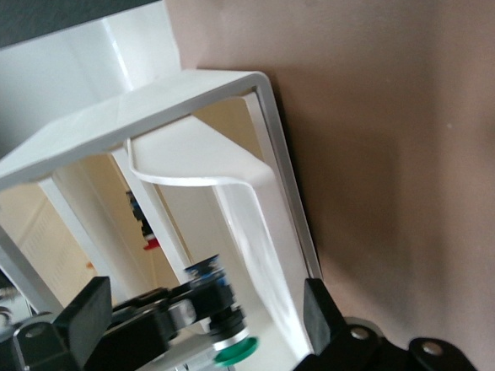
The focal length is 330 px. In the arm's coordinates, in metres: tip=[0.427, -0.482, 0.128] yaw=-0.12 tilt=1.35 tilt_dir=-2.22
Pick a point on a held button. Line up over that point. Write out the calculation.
Held button: at (234, 350)
Spot straight below the gripper: (419, 192)
Gap right in the picture ≈ 0.031 m (measured in the arm's xy plane; from this camera angle, the point appears left of the landing spot)
Gap up in the picture ≈ -0.112 m
Picture right, in the arm's axes = (cos(yaw), sin(yaw)) = (cos(-0.12), sin(-0.12)) = (0.993, -0.120)
Picture up, in the arm's axes = (-sin(yaw), cos(yaw)) = (0.120, 0.993)
Move = gap right * picture right + gap up * picture up = 0.031 * (0.993, -0.120) + (-0.112) * (0.120, 0.993) = (0.017, -0.115) m
Target = tip + move = (0.427, -0.482) + (0.017, -0.115) = (0.444, -0.597) m
Length of the move = sqrt(0.017^2 + (-0.115)^2) = 0.116 m
Lined up before moving (within 0.02 m)? 0.116 >= 0.02, so no
